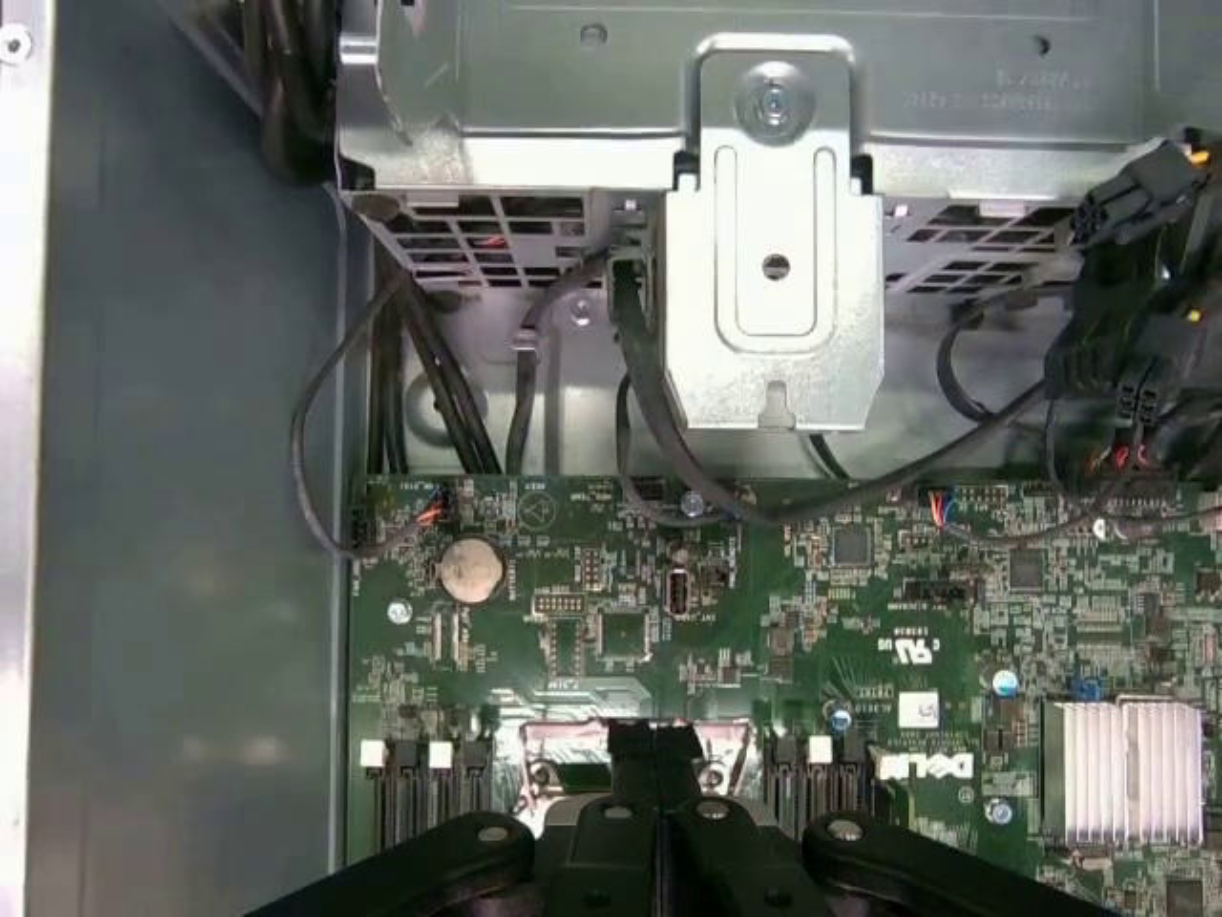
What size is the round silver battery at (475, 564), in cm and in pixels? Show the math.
True span ~ 2.1 cm
Edges: (447, 593), (493, 547)
Span in the image = sqrt((493 - 447)**2 + (593 - 547)**2) = 65 px
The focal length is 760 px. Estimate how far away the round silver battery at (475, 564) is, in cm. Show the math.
Depth = focal length * true span / span in the image = 760 * 2.1 / 65 = 24.6 cm
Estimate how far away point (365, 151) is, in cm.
16.8
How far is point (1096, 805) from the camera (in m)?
0.238
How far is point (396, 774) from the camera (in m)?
0.240
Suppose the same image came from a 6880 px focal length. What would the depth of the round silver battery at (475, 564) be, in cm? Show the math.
Depth = focal length * true span / span in the image = 6880 * 2.1 / 65 = 222.3 cm
